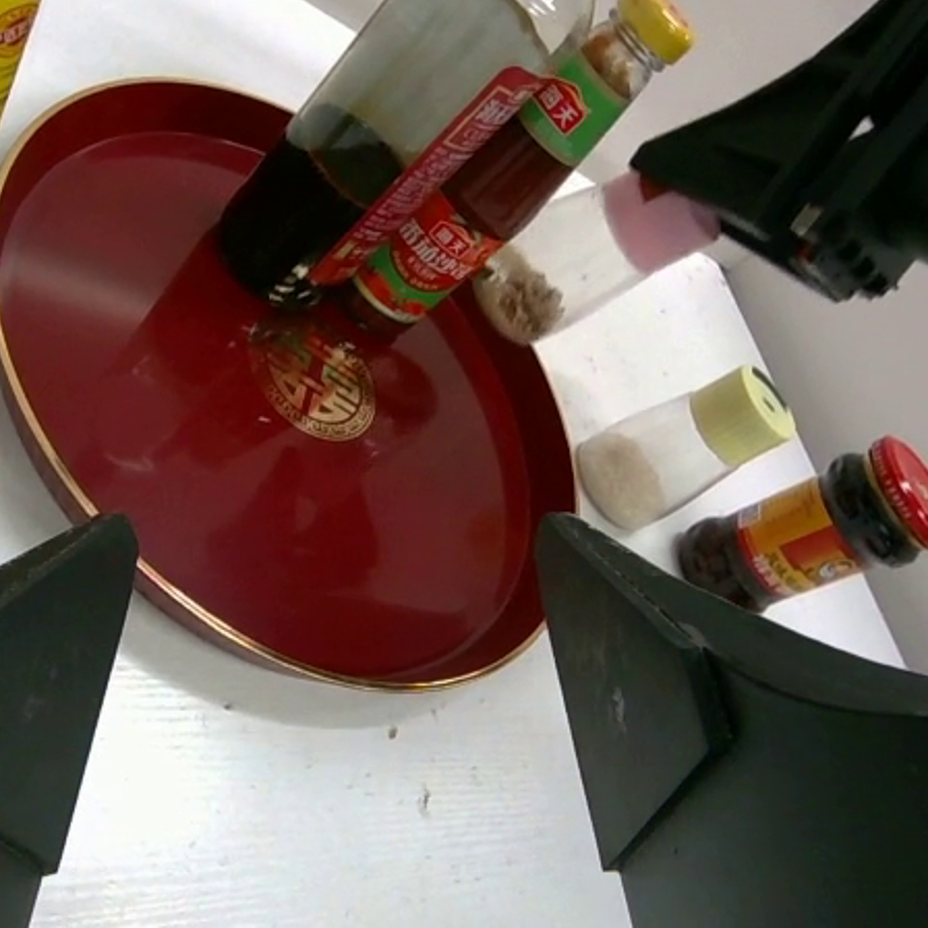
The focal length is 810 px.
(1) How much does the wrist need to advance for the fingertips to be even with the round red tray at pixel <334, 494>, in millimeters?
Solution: 120 millimeters.
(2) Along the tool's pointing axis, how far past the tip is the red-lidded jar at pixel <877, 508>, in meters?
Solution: 0.158 meters.
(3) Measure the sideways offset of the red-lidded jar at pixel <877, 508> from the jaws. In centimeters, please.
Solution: 27.7 centimeters right.
